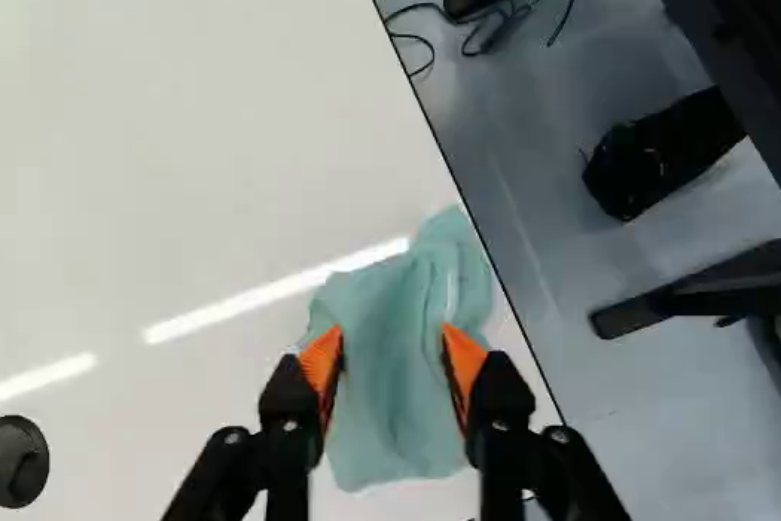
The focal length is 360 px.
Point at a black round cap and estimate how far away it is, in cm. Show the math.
Position in the image: (11, 462)
Opposite edges: (13, 416), (13, 508)
Span in pixels = 508 - 416 = 92 px
Real span: about 8.9 cm
Distance = focal length * real span / span in pixels = 360 * 8.9 / 92 = 34.8 cm
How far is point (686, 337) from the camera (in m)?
1.015
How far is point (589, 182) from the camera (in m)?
1.059
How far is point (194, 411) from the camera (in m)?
0.326
